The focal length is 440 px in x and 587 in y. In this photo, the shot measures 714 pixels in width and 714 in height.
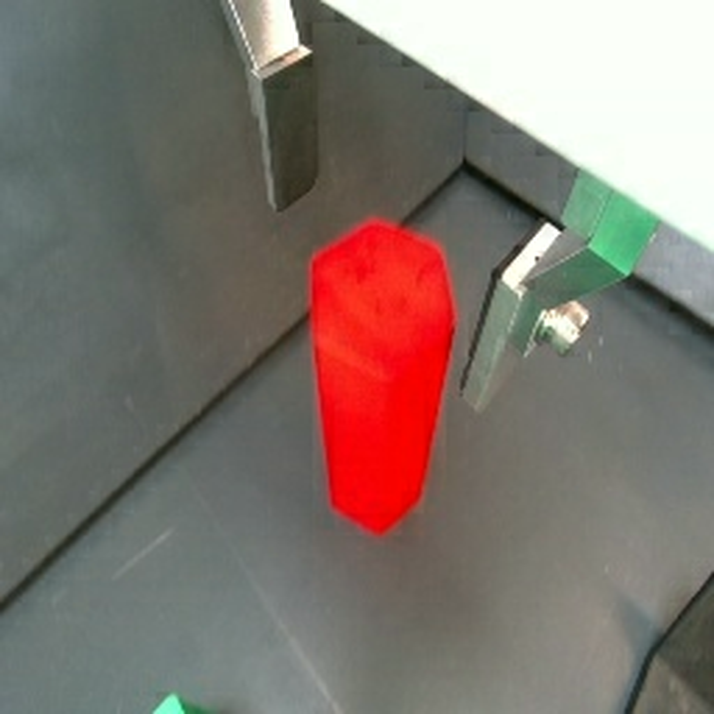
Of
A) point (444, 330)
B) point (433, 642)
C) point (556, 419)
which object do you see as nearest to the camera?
point (444, 330)

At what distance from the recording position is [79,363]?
20.1cm

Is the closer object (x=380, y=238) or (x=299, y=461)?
(x=380, y=238)

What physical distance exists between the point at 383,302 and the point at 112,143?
15.3 cm

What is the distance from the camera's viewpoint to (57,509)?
0.199m

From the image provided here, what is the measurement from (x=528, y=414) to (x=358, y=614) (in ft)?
0.392

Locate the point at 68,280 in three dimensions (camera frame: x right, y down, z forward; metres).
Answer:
(-0.128, -0.027, 0.197)

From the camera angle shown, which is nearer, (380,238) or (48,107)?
(380,238)

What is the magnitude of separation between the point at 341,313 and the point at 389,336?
1.6cm

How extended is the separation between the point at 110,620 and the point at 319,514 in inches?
3.88

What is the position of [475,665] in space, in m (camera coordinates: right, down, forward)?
(0.053, 0.096, 0.181)

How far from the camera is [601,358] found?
9.82 inches

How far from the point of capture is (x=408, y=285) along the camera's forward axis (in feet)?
0.463

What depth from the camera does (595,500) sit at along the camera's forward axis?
21.2cm

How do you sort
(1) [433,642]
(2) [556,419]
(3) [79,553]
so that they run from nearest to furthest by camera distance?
(1) [433,642]
(3) [79,553]
(2) [556,419]

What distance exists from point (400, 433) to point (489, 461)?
0.090 meters

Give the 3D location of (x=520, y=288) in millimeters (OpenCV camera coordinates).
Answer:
(43, -14, 110)

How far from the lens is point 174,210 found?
0.719ft

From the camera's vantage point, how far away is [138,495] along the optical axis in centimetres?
21.8

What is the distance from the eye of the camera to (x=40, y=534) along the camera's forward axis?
196 millimetres

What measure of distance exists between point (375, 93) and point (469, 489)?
182 mm

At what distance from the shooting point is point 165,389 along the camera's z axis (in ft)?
0.722

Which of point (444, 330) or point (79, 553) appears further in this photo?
point (79, 553)
